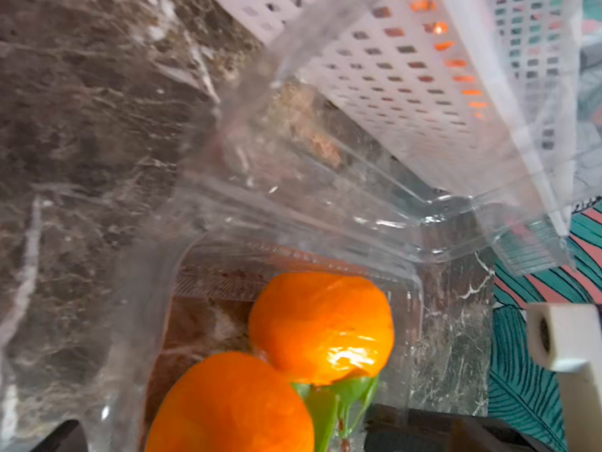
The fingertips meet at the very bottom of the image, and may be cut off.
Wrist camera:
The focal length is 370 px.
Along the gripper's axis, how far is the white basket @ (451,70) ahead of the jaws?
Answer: 3.3 inches.
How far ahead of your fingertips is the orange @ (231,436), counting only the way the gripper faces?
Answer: 0.6 inches.
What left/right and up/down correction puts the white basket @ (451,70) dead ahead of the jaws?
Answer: 2.7 inches to the right and 2.9 inches up.
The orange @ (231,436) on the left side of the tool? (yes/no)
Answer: Yes.
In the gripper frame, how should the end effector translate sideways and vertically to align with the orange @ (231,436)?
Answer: 0.4 inches to the left and 0.8 inches down.
